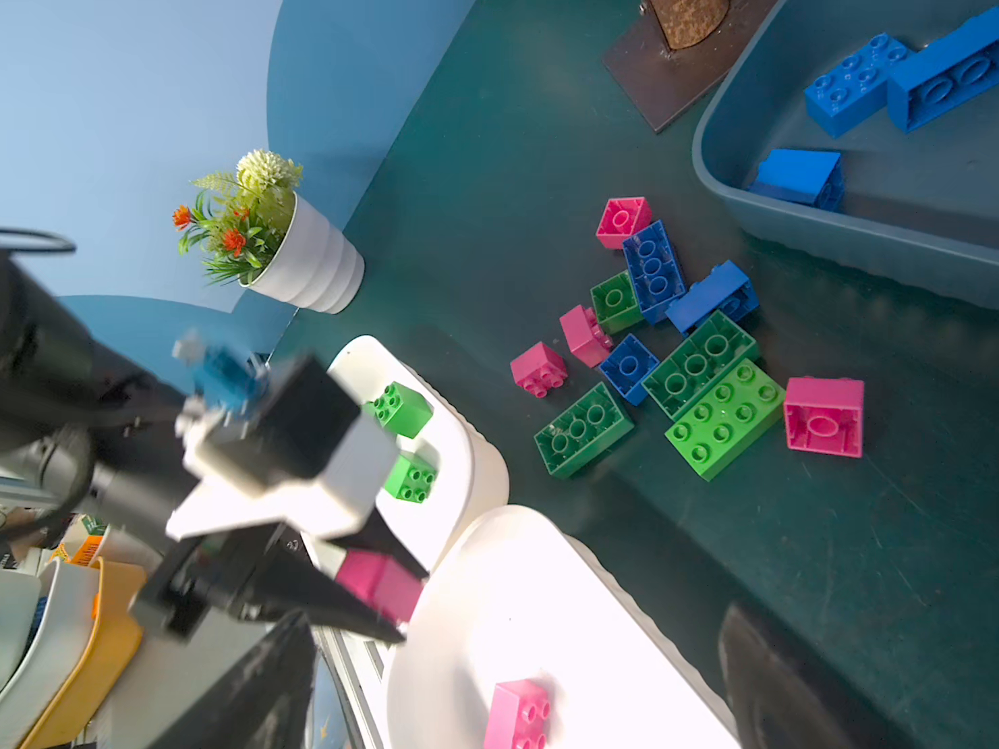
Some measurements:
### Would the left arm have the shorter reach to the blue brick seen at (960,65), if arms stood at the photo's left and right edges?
No

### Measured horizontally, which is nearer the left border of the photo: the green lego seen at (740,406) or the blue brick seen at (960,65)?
The green lego

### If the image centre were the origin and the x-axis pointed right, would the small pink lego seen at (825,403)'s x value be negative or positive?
Positive

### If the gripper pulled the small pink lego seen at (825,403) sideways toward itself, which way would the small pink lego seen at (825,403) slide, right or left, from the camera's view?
Left

